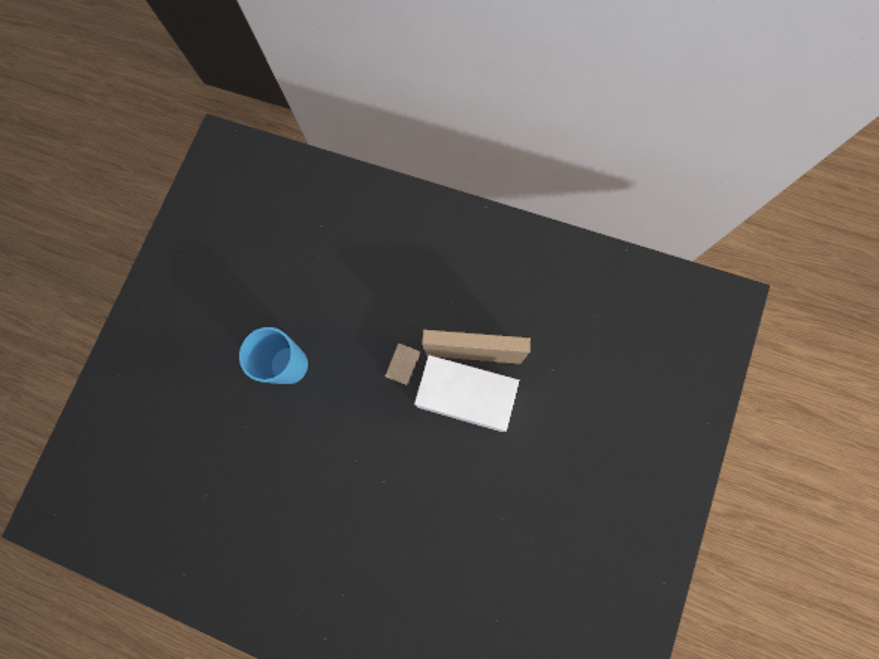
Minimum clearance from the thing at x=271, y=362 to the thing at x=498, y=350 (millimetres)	176
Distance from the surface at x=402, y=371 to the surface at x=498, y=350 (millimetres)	163
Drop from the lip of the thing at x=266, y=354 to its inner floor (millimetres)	99
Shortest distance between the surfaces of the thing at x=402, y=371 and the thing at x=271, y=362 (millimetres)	122
